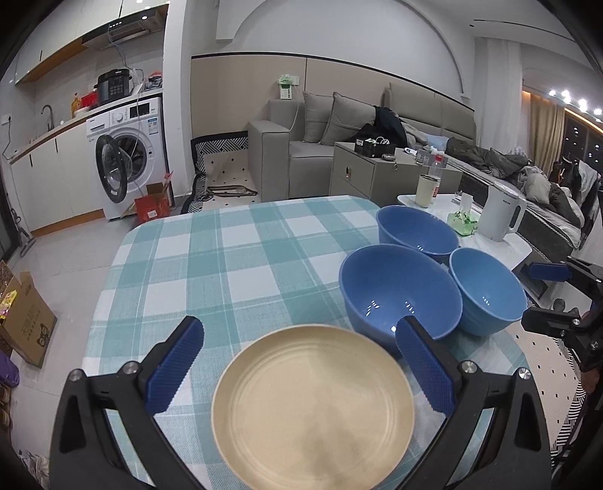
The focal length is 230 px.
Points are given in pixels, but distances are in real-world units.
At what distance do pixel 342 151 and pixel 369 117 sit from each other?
79.6 centimetres

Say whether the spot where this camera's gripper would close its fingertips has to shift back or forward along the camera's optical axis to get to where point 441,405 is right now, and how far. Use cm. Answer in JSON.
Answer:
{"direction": "back", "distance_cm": 7.2}

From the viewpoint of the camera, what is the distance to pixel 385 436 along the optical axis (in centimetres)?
17.4

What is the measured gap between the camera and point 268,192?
5.036 feet

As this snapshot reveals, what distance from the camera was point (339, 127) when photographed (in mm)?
1635

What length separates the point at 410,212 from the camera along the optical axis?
0.449 meters

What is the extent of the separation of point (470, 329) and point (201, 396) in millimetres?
374

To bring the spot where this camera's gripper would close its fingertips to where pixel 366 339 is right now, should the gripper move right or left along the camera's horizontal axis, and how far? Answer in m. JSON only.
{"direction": "right", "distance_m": 0.073}

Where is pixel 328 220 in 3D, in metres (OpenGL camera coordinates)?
(0.068, 0.072, -0.554)

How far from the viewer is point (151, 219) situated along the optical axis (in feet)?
4.096

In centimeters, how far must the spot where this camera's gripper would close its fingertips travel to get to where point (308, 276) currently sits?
26.4

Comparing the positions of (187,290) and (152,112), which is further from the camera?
(152,112)

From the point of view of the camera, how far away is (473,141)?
8.236 feet

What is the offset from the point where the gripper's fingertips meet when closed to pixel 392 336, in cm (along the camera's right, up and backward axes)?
(9.0, -4.9, -7.2)

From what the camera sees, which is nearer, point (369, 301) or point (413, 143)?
point (369, 301)

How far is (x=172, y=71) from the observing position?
3.246ft

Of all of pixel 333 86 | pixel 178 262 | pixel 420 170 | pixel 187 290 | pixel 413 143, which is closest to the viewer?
pixel 187 290

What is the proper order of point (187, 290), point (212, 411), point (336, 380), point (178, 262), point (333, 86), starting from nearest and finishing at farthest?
point (212, 411), point (336, 380), point (187, 290), point (178, 262), point (333, 86)

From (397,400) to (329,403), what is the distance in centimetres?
7.6

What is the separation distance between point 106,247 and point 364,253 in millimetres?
1578

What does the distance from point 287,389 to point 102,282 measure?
122.7cm

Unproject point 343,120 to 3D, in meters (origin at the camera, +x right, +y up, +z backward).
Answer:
(0.339, 1.020, -1.587)

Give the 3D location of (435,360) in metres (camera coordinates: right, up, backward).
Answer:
(0.052, -0.043, -0.071)

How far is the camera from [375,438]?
6.96 inches

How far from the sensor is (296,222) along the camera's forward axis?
1.766 ft

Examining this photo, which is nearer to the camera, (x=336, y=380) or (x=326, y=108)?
(x=336, y=380)

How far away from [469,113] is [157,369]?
12.928 ft
